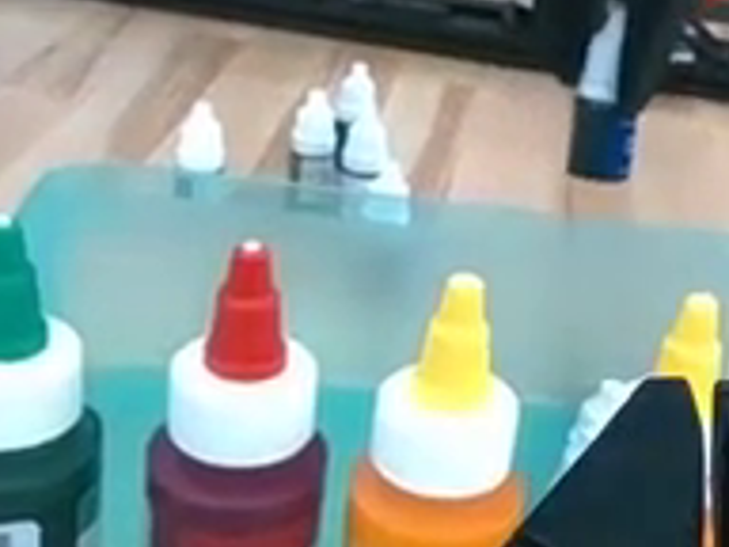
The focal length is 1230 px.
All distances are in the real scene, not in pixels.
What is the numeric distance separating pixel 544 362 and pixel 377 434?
0.17 meters

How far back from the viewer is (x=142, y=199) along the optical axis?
0.39m

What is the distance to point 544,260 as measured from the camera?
1.255 ft

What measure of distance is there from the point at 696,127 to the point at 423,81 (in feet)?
0.53

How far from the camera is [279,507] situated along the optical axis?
23.9cm

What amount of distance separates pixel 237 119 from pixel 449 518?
0.43 metres

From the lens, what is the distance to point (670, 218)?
1.877 ft

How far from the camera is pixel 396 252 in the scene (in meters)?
0.39

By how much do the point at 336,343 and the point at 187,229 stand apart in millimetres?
58

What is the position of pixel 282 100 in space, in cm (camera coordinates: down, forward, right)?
(-9.1, 67.0, -4.0)

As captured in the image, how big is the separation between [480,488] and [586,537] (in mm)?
158

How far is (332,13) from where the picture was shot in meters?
0.78

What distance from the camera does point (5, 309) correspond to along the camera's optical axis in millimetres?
238

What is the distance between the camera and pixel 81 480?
0.820 feet

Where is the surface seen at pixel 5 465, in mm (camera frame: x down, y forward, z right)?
(34, 240, -63)

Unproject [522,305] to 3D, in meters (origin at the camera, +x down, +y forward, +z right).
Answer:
(0.010, 0.391, 0.051)

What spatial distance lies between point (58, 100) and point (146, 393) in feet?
0.91

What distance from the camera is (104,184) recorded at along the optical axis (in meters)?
0.38
